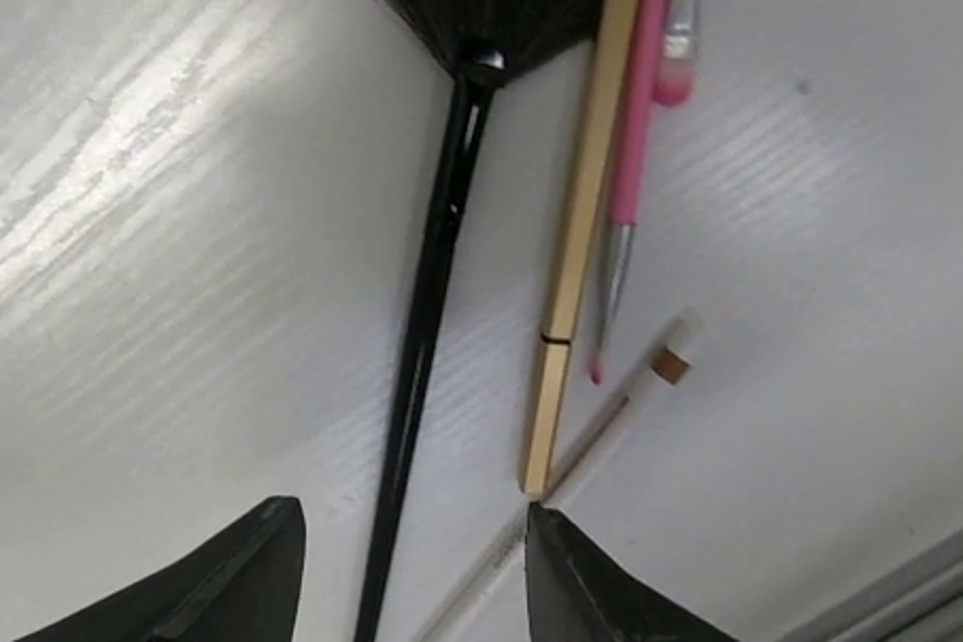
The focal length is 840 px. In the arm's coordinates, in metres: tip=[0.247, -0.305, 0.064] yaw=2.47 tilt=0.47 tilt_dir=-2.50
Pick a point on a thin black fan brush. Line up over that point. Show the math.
Thin black fan brush: pixel (438, 315)
Going straight down, the gripper lands at: (390, 408)
Error right in the picture ≈ 0.011 m
Error up in the picture ≈ 0.023 m
Picture right, in the arm's axes = (cos(yaw), sin(yaw)) = (cos(2.47), sin(2.47)) = (-0.783, 0.622)
Picture up, in the arm's axes = (-sin(yaw), cos(yaw)) = (-0.622, -0.783)
Move = error right × picture right + error up × picture up = 0.011 × (-0.783, 0.622) + 0.023 × (-0.622, -0.783) = (-0.023, -0.011) m
Goal = tip + move = (0.247, -0.305) + (-0.023, -0.011) = (0.224, -0.316) m
Distance to move = √((-0.023)² + (-0.011)²) = 0.025 m
Lined up already (within 0.02 m)? 0.025 ≥ 0.02, so no
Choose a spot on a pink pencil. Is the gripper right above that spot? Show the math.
Pink pencil: pixel (638, 124)
Going straight down, the gripper lands at: (390, 408)
Error right in the picture ≈ 0.051 m
Error up in the picture ≈ 0.062 m
Picture right, in the arm's axes = (cos(yaw), sin(yaw)) = (cos(2.47), sin(2.47)) = (-0.783, 0.622)
Picture up, in the arm's axes = (-sin(yaw), cos(yaw)) = (-0.622, -0.783)
Move = error right × picture right + error up × picture up = 0.051 × (-0.783, 0.622) + 0.062 × (-0.622, -0.783) = (-0.078, -0.017) m
Goal = tip + move = (0.247, -0.305) + (-0.078, -0.017) = (0.169, -0.322) m
Distance to move = √((-0.078)² + (-0.017)²) = 0.080 m
Lined up (within 0.02 m)? 0.080 ≥ 0.02, so no
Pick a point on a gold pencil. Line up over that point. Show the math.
Gold pencil: pixel (587, 230)
Going straight down, the gripper lands at: (390, 408)
Error right in the picture ≈ 0.042 m
Error up in the picture ≈ 0.042 m
Picture right, in the arm's axes = (cos(yaw), sin(yaw)) = (cos(2.47), sin(2.47)) = (-0.783, 0.622)
Picture up, in the arm's axes = (-sin(yaw), cos(yaw)) = (-0.622, -0.783)
Move = error right × picture right + error up × picture up = 0.042 × (-0.783, 0.622) + 0.042 × (-0.622, -0.783) = (-0.059, -0.007) m
Goal = tip + move = (0.247, -0.305) + (-0.059, -0.007) = (0.188, -0.312) m
Distance to move = √((-0.059)² + (-0.007)²) = 0.059 m
Lined up already (within 0.02 m)? 0.059 ≥ 0.02, so no
